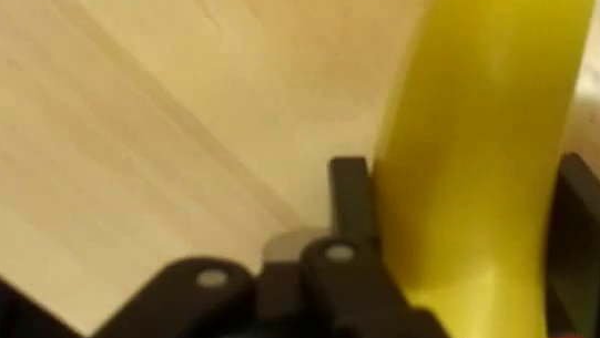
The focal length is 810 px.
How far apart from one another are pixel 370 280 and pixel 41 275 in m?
0.249

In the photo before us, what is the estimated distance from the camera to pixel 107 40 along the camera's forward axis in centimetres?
27.1

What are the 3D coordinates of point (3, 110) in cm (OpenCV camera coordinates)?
(-10.4, -2.1, 29.2)

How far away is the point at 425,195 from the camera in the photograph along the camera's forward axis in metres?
0.141

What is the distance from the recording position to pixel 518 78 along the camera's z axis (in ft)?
0.446

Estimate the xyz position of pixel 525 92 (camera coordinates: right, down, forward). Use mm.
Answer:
(38, -13, 136)

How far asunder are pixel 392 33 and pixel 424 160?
0.121 metres

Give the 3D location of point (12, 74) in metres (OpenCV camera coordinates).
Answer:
(-0.098, -0.032, 0.283)

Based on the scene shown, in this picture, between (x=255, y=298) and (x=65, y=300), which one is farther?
(x=65, y=300)

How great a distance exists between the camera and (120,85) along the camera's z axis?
0.279 meters

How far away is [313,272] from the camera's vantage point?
0.117m

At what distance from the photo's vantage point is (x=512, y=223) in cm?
13.9

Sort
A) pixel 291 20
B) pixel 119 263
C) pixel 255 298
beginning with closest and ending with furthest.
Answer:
pixel 255 298 < pixel 291 20 < pixel 119 263

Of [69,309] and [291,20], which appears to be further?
[69,309]

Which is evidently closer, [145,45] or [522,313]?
[522,313]

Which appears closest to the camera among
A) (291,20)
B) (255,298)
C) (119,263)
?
(255,298)

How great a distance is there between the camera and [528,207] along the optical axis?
0.140 meters

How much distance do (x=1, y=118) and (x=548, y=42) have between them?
8.49 inches

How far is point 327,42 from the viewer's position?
26.0cm

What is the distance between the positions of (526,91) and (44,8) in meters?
0.182

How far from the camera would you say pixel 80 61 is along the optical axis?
0.907 feet

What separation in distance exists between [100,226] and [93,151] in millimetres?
34

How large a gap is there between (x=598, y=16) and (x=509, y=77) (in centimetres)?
12.4
